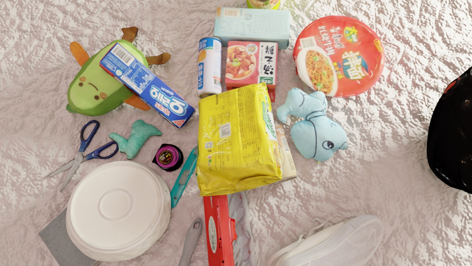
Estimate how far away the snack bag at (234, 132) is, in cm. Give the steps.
Edges: (239, 87), (239, 191)
Real size ~ 20.0 cm
Apparent size = 191 - 87 = 104 px
Focal length ~ 340 px
Depth = focal length * real size / apparent size = 340 * 20.0 / 104 = 65.4 cm
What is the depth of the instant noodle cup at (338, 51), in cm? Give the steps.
Edges: (292, 56), (384, 56)
Real size ~ 20.2 cm
Apparent size = 384 - 292 = 92 px
Depth = focal length * real size / apparent size = 340 * 20.2 / 92 = 74.7 cm
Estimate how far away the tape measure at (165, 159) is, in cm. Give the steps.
Edges: (157, 151), (182, 164)
Real size ~ 6.0 cm
Apparent size = sqrt((182 - 157)**2 + (164 - 151)**2) = 28 px
Depth = focal length * real size / apparent size = 340 * 6.0 / 28 = 72.9 cm
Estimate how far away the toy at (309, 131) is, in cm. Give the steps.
Edges: (291, 88), (331, 156)
Real size ~ 16.3 cm
Apparent size = sqrt((331 - 291)**2 + (156 - 88)**2) = 79 px
Depth = focal length * real size / apparent size = 340 * 16.3 / 79 = 70.2 cm
